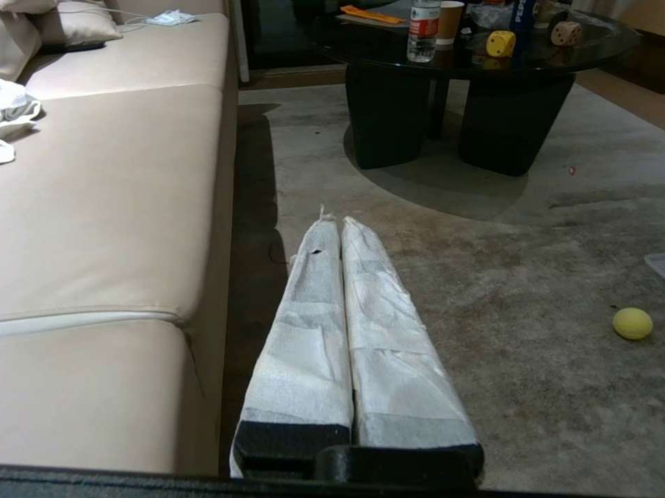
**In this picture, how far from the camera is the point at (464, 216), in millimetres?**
1362

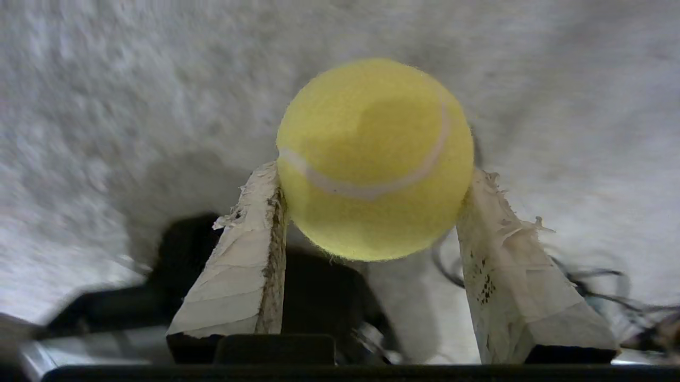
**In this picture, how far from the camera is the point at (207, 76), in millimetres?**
457

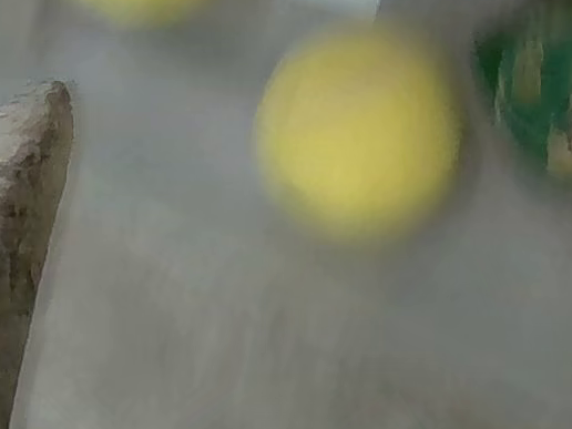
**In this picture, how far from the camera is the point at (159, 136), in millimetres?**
317

